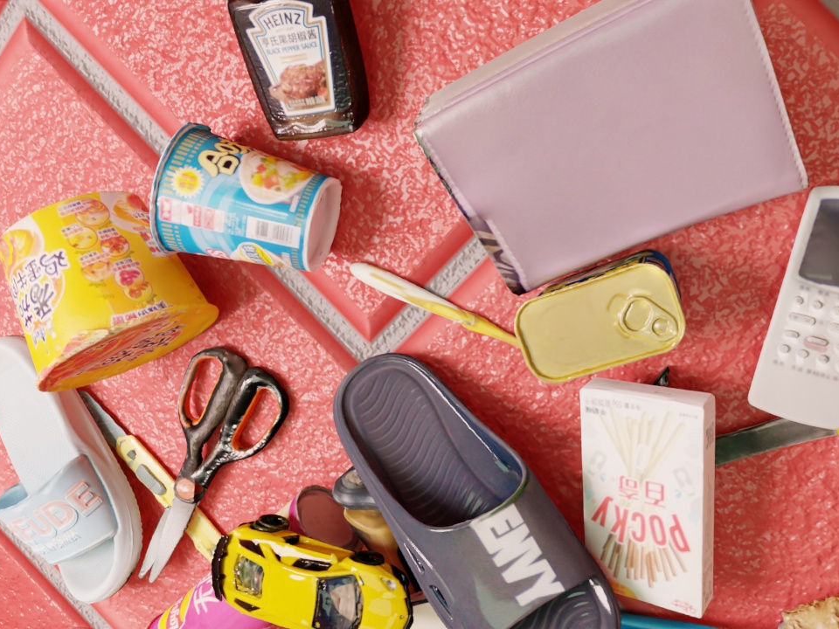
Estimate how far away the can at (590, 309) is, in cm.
52.8
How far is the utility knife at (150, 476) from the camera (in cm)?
70.1
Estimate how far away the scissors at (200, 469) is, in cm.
66.9
